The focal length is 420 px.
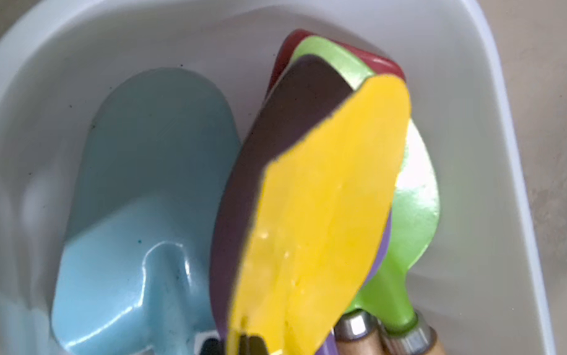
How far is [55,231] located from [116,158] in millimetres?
32

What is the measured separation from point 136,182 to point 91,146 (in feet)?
0.053

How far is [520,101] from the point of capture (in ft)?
0.872

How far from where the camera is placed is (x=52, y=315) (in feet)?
0.380

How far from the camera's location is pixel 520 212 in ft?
0.526

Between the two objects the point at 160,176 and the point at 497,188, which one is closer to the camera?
the point at 160,176

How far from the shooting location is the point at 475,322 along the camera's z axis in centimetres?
17.6

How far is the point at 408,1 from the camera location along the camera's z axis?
0.431 feet

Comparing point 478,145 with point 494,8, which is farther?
point 494,8

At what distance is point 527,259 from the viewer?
165 mm

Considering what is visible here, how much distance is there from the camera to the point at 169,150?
4.72 inches

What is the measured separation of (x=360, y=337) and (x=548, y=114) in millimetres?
199

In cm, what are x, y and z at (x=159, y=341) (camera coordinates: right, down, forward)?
(-3.7, 4.4, 12.3)

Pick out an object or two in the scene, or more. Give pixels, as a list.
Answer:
- light blue shovel (143,205)
- purple shovel (278,122)
- yellow shovel (323,205)

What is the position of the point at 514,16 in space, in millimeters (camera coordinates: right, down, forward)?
(138, -93, 259)

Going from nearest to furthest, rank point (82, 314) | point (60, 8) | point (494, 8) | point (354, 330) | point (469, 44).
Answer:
point (60, 8)
point (82, 314)
point (469, 44)
point (354, 330)
point (494, 8)

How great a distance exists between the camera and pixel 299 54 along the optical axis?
0.392ft
